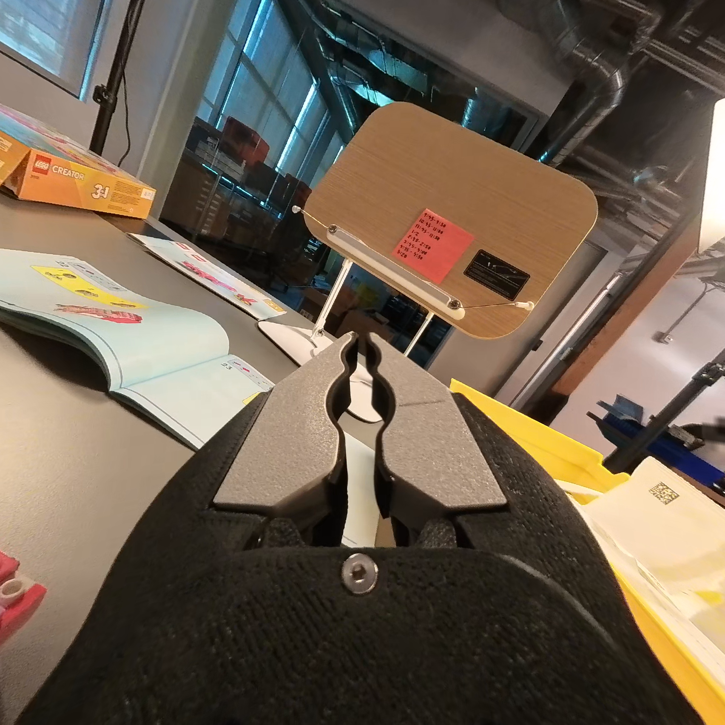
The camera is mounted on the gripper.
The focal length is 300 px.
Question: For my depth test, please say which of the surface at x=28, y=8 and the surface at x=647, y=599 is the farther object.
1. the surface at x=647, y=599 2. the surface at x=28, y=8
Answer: 2.

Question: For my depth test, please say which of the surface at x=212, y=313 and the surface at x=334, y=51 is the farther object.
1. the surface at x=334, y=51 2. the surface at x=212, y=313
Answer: 1.

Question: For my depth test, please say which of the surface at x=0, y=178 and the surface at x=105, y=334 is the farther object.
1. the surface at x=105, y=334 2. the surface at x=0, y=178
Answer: 2.

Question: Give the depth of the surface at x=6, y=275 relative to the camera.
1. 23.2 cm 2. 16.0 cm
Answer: 1.

